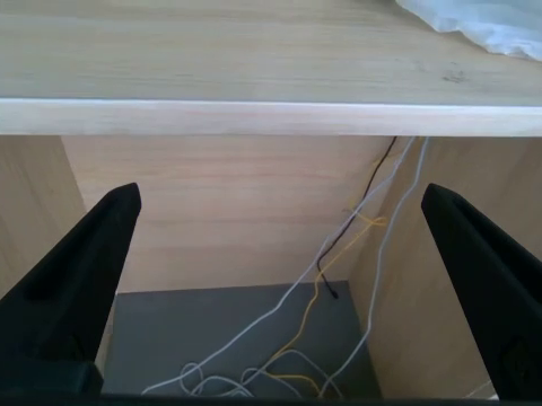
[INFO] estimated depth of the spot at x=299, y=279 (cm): 111.8
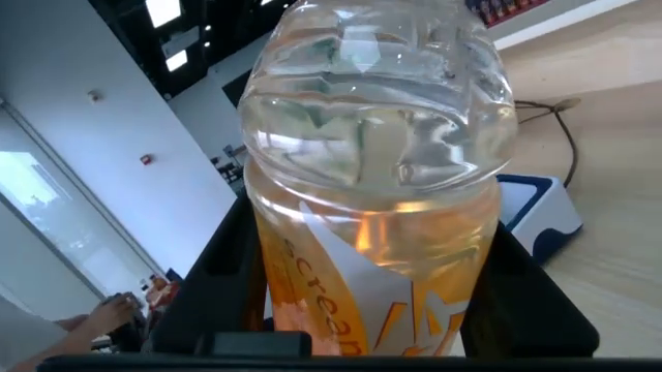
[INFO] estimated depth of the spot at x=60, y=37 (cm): 222.8
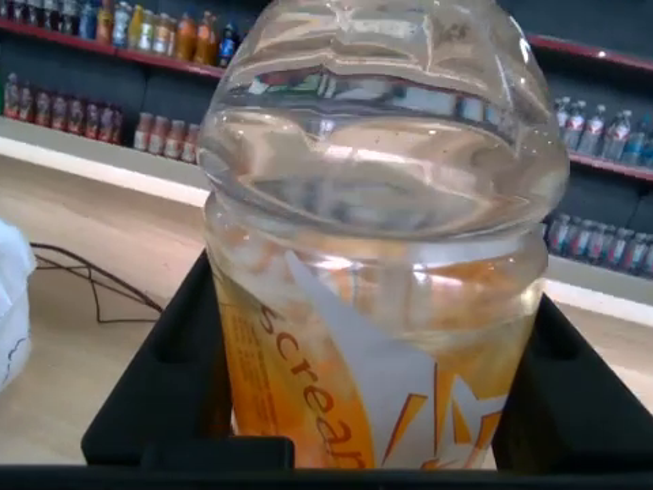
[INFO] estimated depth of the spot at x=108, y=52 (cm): 163.6
